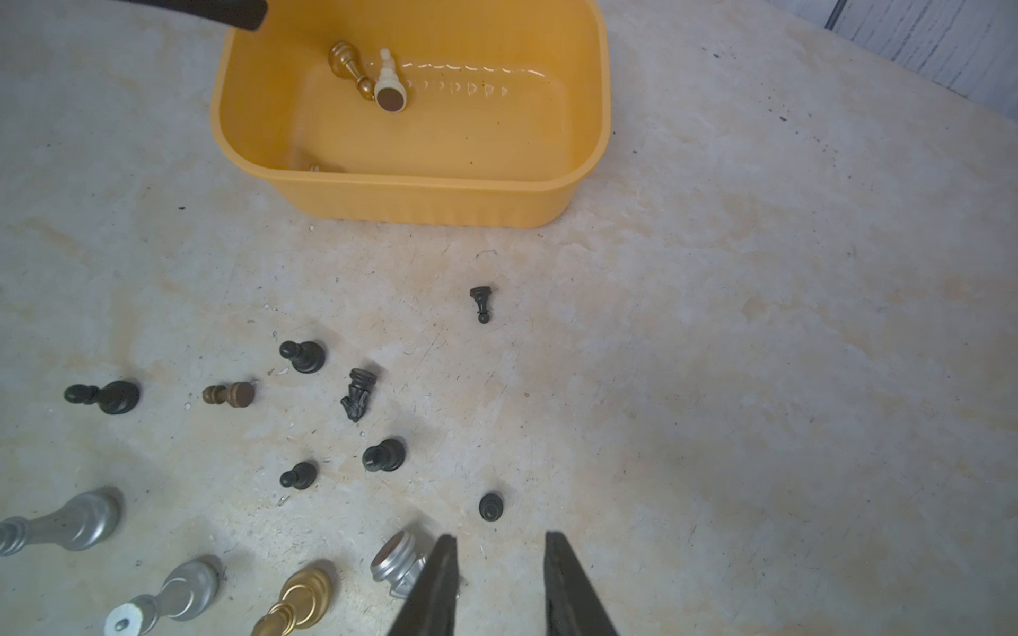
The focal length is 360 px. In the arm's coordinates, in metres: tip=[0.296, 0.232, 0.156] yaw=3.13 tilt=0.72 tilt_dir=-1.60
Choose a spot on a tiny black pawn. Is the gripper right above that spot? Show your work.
Tiny black pawn: at (383, 458)
Where the gripper would land: (500, 473)
Offset right in the image ~ -0.067 m
Offset up in the image ~ 0.011 m
Image right, in the arm's axes = (cos(yaw), sin(yaw)) = (cos(3.13), sin(3.13)) = (-1.000, 0.012)
Image up, in the arm's axes = (-sin(yaw), cos(yaw)) = (-0.012, -1.000)
Move = offset right * image right + offset up * image up = -0.067 * (-1.000, 0.012) + 0.011 * (-0.012, -1.000) = (0.067, -0.012) m
New position = tip + move = (0.296, 0.232) + (0.067, -0.012) = (0.363, 0.220) m
Distance to move = sqrt(0.067**2 + (-0.012)**2) = 0.068 m
Lined up (within 0.02 m)? 0.068 >= 0.02, so no
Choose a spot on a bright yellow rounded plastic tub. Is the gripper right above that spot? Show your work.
Bright yellow rounded plastic tub: at (493, 144)
Where the gripper would land: (500, 473)
Offset right in the image ~ -0.009 m
Offset up in the image ~ 0.234 m
Image right, in the arm's axes = (cos(yaw), sin(yaw)) = (cos(3.13), sin(3.13)) = (-1.000, 0.012)
Image up, in the arm's axes = (-sin(yaw), cos(yaw)) = (-0.012, -1.000)
Move = offset right * image right + offset up * image up = -0.009 * (-1.000, 0.012) + 0.234 * (-0.012, -1.000) = (0.006, -0.234) m
New position = tip + move = (0.296, 0.232) + (0.006, -0.234) = (0.302, -0.002) m
Distance to move = sqrt(0.006**2 + (-0.234)**2) = 0.234 m
Lined up (within 0.02 m)? 0.234 >= 0.02, so no
